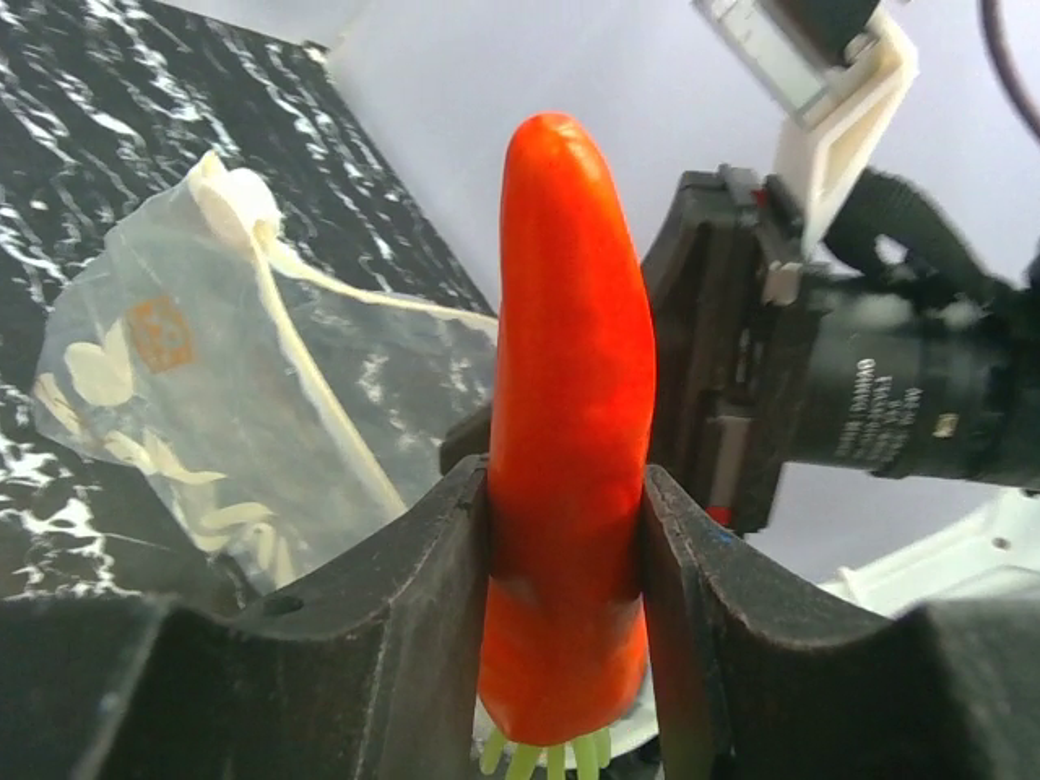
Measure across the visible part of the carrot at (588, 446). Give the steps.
Actual size ≈ 2.6 cm
Opposite edges: (490, 443), (646, 449)
Size in the image = √((646 - 490)² + (449 - 443)²) = 156 px
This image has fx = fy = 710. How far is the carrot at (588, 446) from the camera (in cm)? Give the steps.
Distance from the camera = focal length · actual size / size in the image = 710 · 2.6 / 156 = 11.8 cm
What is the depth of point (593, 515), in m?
0.12
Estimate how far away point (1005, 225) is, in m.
0.62
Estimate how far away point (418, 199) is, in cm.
81.4
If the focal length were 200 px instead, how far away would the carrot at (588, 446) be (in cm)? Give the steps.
Distance from the camera = focal length · actual size / size in the image = 200 · 2.6 / 156 = 3.3 cm
